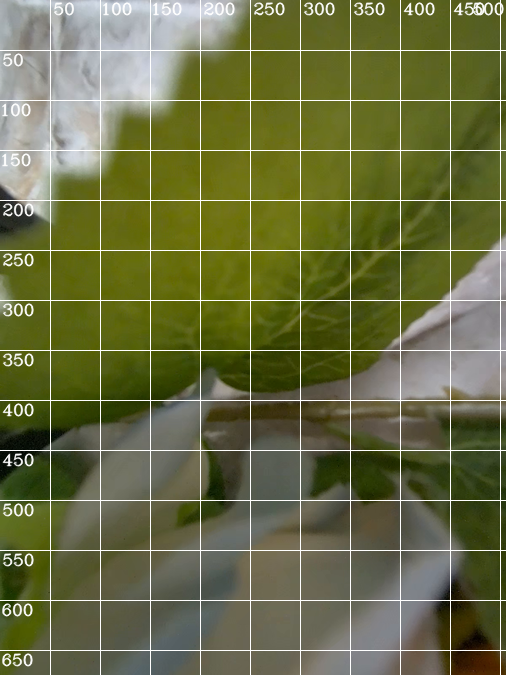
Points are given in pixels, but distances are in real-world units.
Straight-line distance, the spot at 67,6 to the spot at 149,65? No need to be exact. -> 4 centimeters.
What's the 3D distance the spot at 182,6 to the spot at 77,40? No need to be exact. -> 4 centimeters.
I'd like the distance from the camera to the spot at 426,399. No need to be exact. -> 7 centimeters.
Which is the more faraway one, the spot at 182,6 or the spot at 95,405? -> The spot at 182,6.
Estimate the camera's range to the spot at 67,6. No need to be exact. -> 10 centimeters.
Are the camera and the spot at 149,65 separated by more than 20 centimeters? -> No.
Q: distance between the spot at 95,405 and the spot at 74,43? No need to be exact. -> 13 centimeters.
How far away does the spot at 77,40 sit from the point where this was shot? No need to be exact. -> 10 centimeters.
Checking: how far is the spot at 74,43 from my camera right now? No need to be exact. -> 10 centimeters.
